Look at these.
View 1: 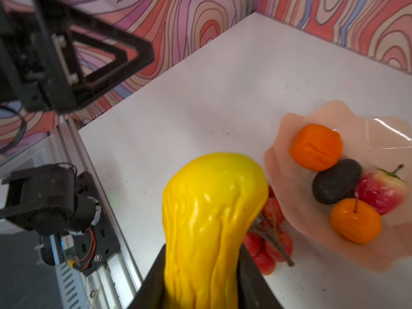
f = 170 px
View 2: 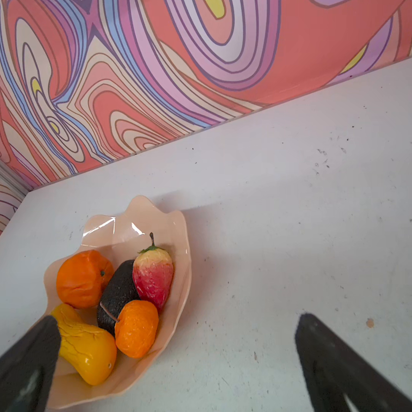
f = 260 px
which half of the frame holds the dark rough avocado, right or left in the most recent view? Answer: Left
